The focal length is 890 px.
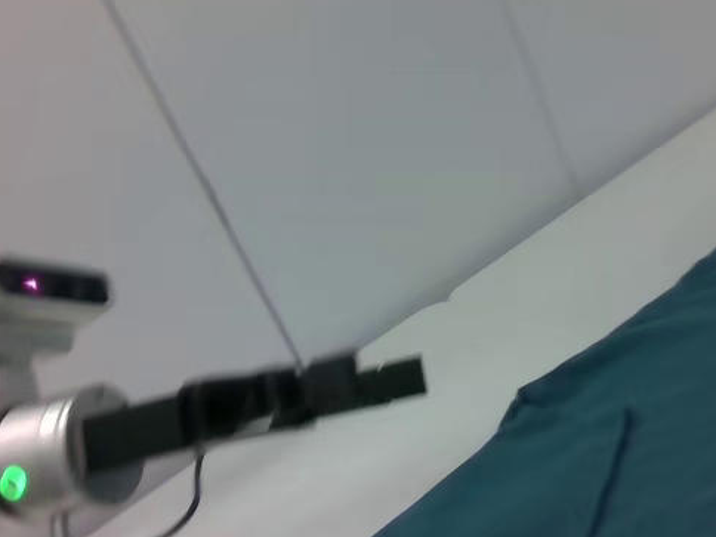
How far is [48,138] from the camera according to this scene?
790 mm

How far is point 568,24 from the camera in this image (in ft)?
3.245

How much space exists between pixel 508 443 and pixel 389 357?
278mm

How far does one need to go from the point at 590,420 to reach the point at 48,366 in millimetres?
488

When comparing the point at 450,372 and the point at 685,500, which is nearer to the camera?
the point at 685,500

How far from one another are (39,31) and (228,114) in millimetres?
175

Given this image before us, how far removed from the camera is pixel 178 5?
0.821 m

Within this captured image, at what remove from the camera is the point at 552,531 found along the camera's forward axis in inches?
18.93

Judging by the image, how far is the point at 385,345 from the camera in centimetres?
88.4

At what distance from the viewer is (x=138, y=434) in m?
0.389

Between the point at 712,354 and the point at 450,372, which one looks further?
the point at 450,372

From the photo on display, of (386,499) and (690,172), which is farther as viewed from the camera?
(690,172)

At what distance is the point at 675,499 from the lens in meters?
0.457

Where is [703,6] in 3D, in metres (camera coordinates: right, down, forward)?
(0.409, -0.311, 1.061)

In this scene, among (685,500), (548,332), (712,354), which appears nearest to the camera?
(685,500)

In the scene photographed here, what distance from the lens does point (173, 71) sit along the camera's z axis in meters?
0.827

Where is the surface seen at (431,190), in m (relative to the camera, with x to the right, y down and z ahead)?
(0.078, -0.083, 0.946)

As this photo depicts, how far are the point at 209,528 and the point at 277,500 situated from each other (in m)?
0.061

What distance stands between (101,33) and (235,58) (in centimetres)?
12.1

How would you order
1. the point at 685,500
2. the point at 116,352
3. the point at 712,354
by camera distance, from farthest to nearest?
the point at 116,352, the point at 712,354, the point at 685,500

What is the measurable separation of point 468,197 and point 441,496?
0.467 meters

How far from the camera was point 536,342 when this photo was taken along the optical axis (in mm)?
719

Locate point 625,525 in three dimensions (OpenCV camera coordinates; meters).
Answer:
(0.137, 0.132, 0.458)
